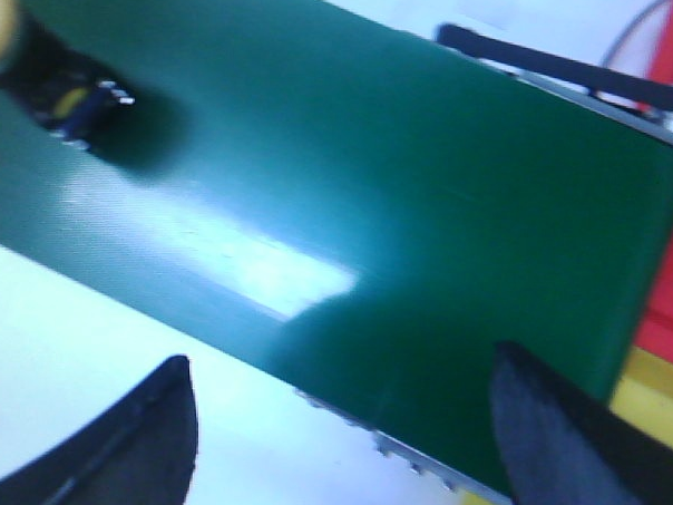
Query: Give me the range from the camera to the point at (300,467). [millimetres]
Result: 278 mm
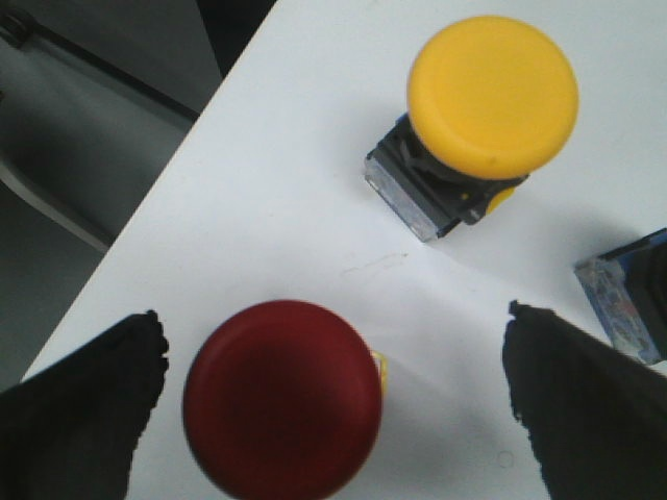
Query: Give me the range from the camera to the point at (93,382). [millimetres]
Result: 78 mm
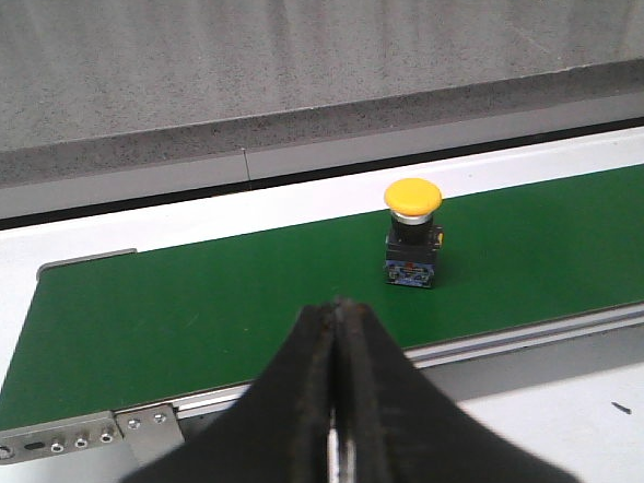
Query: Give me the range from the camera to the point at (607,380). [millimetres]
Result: 398 mm
